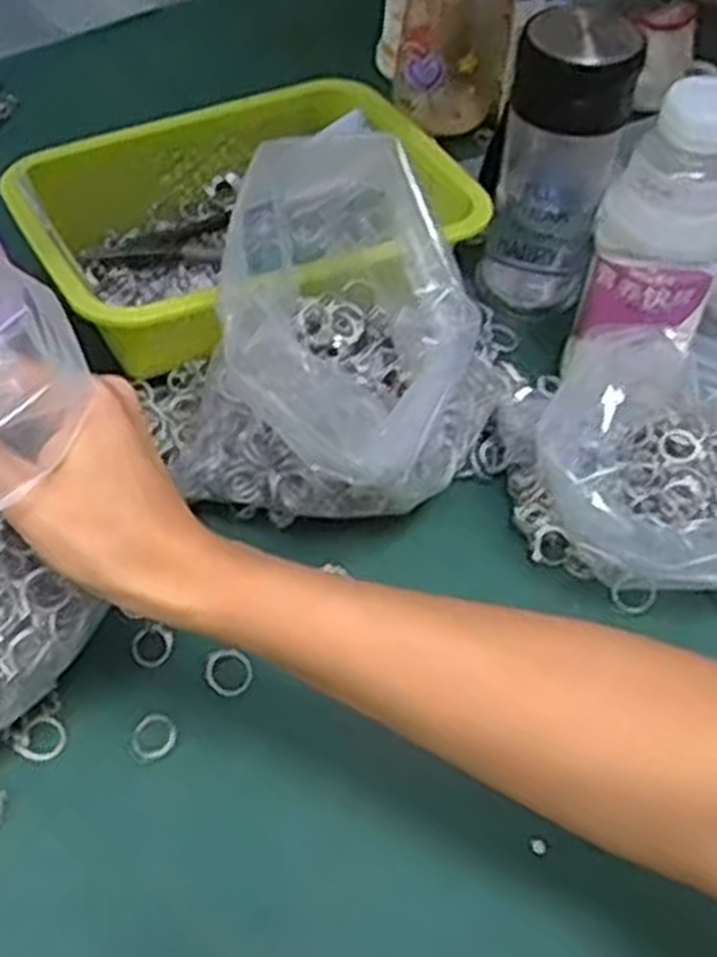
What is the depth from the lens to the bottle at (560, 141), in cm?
62.4
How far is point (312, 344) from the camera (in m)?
0.43
